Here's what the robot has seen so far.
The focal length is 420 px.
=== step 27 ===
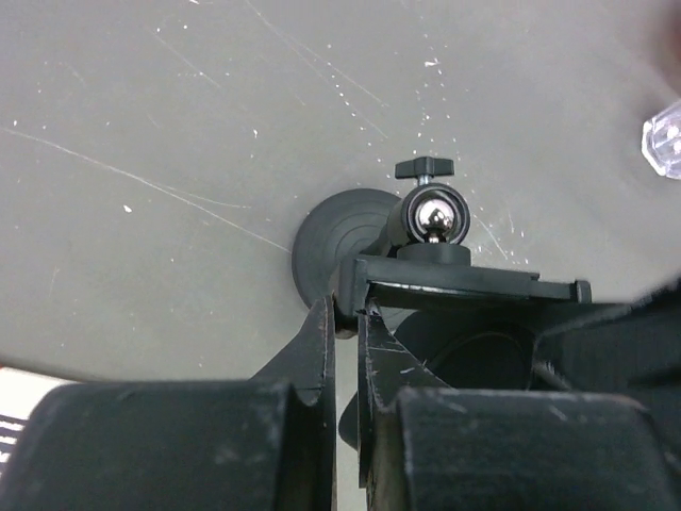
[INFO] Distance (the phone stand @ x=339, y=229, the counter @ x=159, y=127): 16.1 centimetres
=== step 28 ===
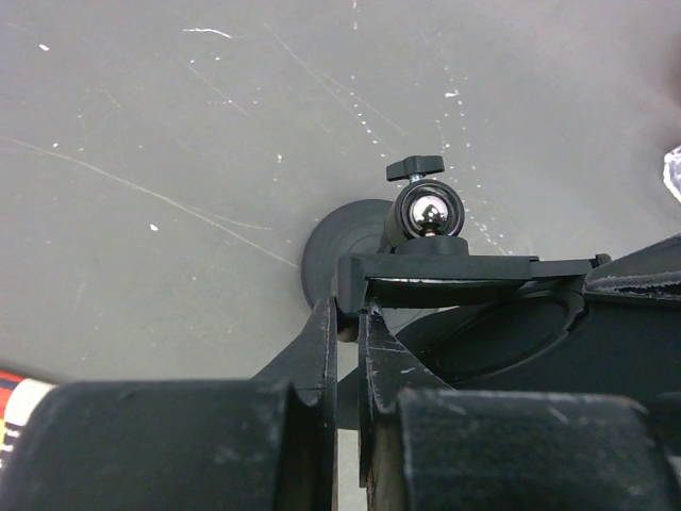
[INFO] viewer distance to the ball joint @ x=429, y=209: 15.4 centimetres
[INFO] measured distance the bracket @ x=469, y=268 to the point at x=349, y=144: 23.6 centimetres
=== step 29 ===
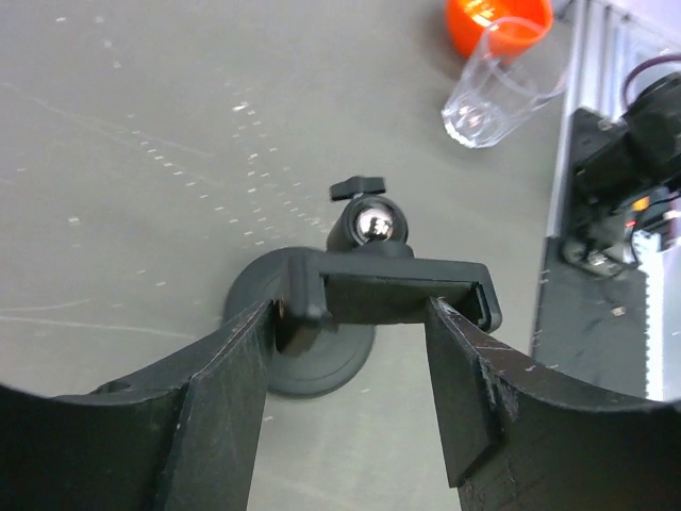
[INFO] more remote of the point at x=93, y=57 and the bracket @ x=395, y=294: the point at x=93, y=57
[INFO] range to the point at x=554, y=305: 37.6 centimetres
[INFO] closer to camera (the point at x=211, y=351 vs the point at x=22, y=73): the point at x=211, y=351
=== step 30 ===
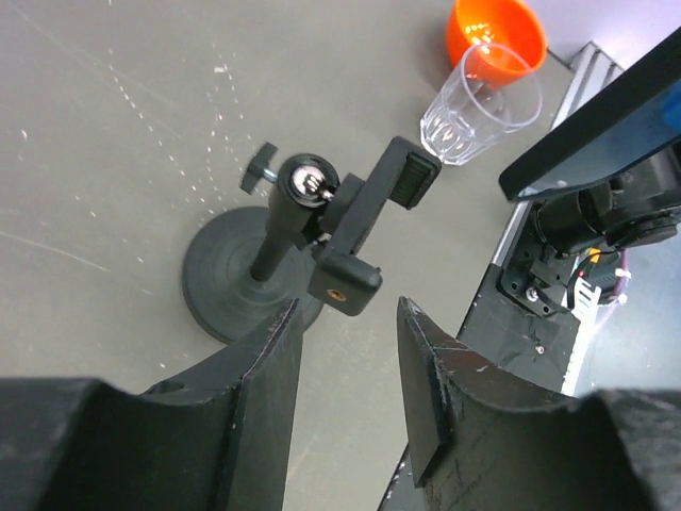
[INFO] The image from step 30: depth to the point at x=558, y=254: 41.6 centimetres
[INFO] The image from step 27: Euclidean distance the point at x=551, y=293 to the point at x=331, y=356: 8.5 centimetres
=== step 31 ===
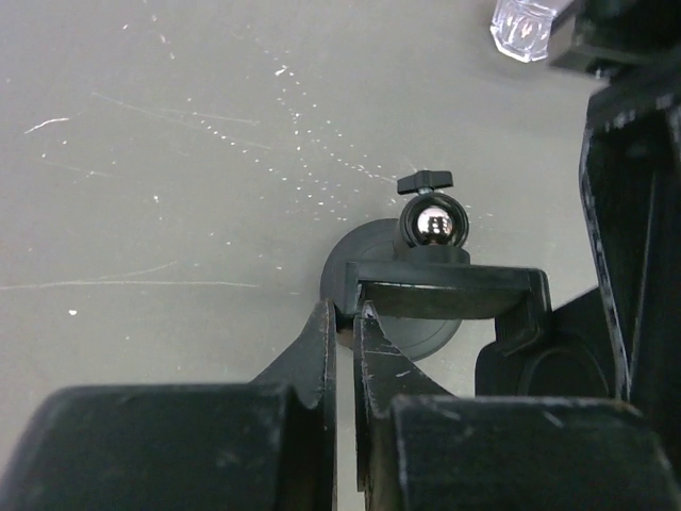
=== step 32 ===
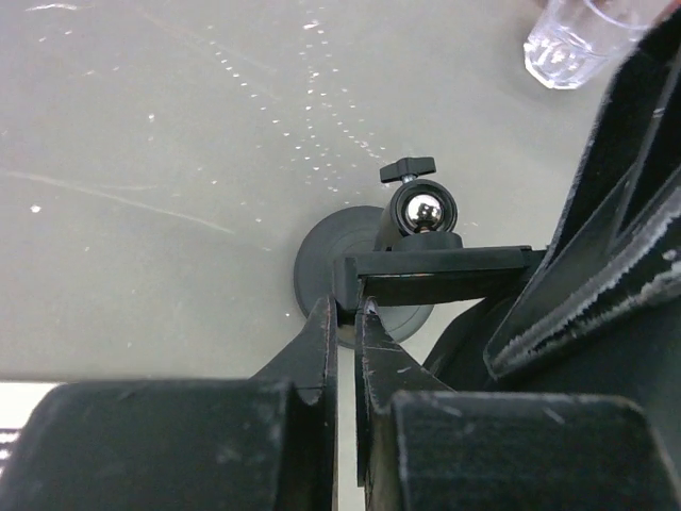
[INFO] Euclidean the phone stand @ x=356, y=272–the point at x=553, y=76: 34.5 centimetres
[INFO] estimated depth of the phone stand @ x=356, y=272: 13.7 centimetres
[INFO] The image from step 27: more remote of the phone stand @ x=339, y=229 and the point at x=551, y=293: the phone stand @ x=339, y=229
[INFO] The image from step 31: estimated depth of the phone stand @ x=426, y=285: 14.4 centimetres
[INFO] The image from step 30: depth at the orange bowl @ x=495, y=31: 46.6 centimetres
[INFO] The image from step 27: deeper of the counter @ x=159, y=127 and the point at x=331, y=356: the counter @ x=159, y=127
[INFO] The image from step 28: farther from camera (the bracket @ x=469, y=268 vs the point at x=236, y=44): the point at x=236, y=44
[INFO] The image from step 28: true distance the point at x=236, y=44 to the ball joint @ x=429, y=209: 29.4 centimetres
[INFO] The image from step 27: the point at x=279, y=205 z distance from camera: 32.5 centimetres
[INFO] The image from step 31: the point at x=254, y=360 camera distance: 32.1 centimetres
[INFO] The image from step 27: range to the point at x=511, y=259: 34.0 centimetres
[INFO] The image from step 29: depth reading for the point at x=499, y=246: 38.6 centimetres
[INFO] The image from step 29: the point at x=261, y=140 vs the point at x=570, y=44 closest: the point at x=261, y=140
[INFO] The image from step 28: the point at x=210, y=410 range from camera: 3.3 centimetres
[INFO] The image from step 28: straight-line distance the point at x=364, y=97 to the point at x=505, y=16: 16.2 centimetres
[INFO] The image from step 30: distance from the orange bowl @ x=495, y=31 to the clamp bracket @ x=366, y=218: 42.5 centimetres
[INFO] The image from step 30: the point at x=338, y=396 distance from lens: 32.6 centimetres
